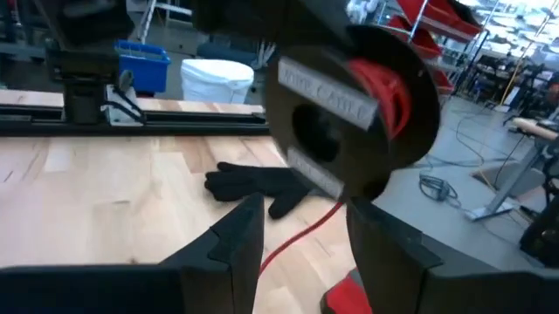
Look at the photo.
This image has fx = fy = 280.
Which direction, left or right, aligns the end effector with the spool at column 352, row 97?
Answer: Right.
